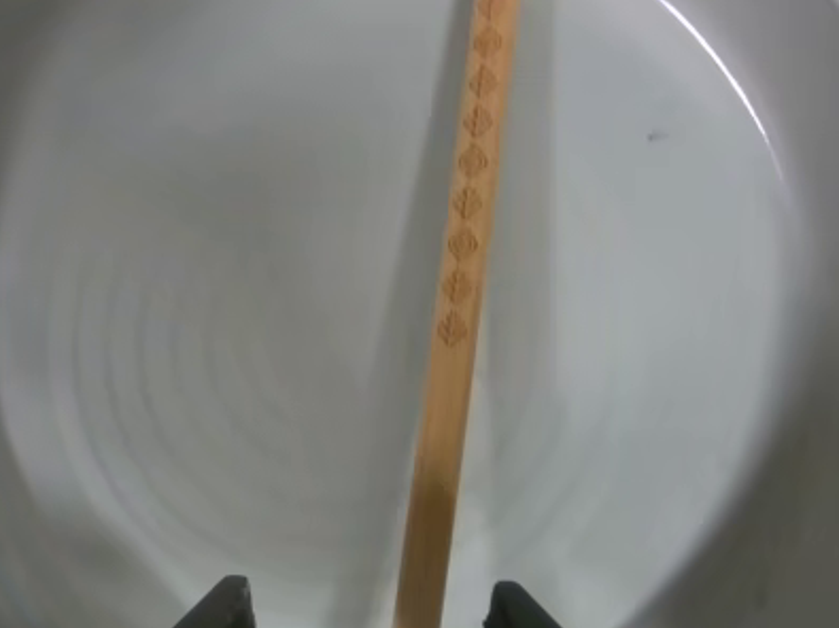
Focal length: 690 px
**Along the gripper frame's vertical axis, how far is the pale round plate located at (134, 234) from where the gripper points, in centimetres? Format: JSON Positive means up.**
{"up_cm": 3.6}

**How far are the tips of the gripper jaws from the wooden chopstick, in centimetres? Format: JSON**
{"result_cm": 4.0}

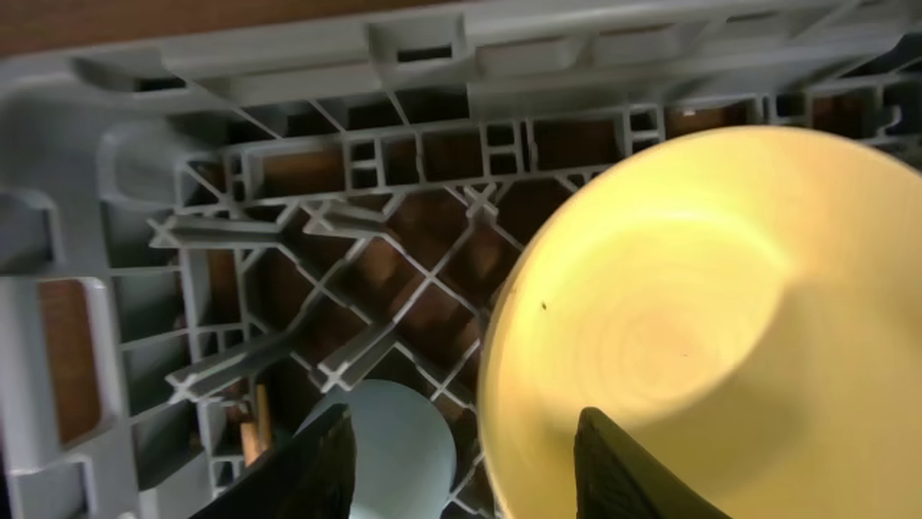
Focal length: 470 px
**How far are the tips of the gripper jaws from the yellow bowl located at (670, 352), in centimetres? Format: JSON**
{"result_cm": 9.0}

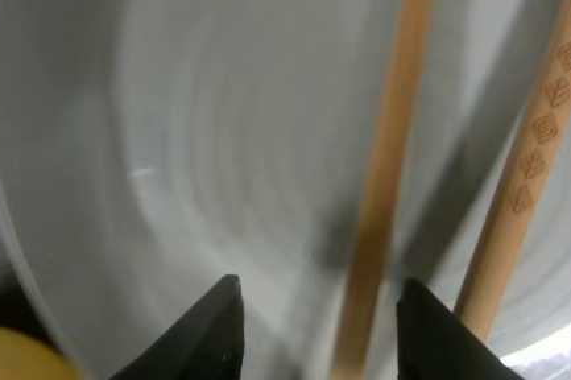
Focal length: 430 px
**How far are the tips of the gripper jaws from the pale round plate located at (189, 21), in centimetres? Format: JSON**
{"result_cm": 7.2}

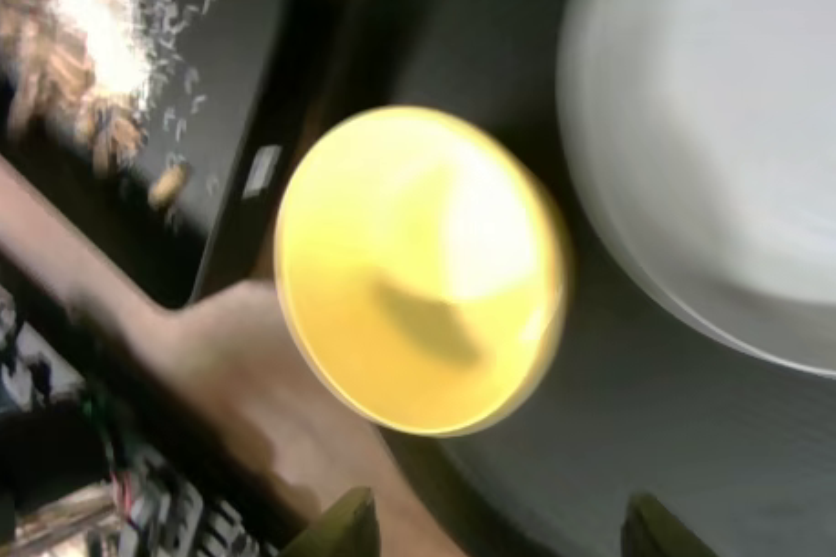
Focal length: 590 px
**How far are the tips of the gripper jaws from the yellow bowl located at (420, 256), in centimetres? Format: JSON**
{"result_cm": 18.5}

